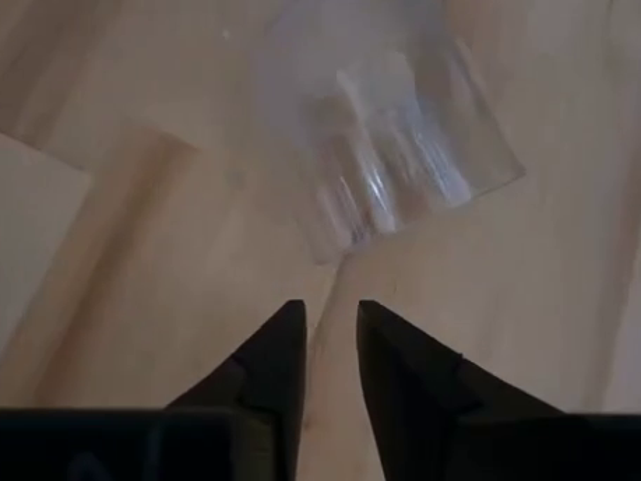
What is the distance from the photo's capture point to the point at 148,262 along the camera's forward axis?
6.07 inches

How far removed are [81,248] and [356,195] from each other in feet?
0.342

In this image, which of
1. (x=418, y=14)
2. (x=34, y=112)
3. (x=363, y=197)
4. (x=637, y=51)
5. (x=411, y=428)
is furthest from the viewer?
(x=637, y=51)

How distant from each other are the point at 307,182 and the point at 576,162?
13.9 cm

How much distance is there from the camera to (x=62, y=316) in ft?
0.468

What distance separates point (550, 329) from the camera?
0.208 meters

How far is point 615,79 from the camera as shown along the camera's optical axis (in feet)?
0.800

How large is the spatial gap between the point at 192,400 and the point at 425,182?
0.156 m

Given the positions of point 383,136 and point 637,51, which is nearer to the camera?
point 383,136

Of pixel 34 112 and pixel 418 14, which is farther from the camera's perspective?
pixel 418 14

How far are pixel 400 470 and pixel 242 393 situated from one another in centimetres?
3.4

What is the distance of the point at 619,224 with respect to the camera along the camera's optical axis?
0.231 m

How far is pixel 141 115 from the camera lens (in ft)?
0.525

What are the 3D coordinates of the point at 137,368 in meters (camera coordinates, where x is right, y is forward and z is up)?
(-0.062, 0.148, -0.043)

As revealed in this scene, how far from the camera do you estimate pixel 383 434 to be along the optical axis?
0.086 m

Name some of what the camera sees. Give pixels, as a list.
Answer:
- glass (397, 125)

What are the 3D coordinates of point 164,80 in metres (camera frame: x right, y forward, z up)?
(-0.058, 0.164, 0.059)

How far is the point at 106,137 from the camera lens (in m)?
0.155
